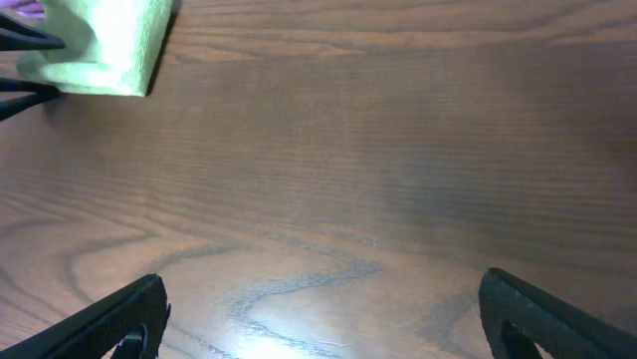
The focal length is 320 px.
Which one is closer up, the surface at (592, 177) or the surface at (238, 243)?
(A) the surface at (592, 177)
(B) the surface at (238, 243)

(A) the surface at (592, 177)

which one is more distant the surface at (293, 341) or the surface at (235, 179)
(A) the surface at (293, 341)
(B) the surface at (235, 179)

(B) the surface at (235, 179)

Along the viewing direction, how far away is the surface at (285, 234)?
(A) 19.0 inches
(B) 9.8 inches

(B) 9.8 inches

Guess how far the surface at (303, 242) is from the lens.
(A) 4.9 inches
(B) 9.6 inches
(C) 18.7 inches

(B) 9.6 inches

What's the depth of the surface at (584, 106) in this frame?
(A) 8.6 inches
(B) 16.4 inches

(A) 8.6 inches

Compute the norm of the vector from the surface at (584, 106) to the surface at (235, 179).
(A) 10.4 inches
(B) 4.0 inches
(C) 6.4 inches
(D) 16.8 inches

(A) 10.4 inches

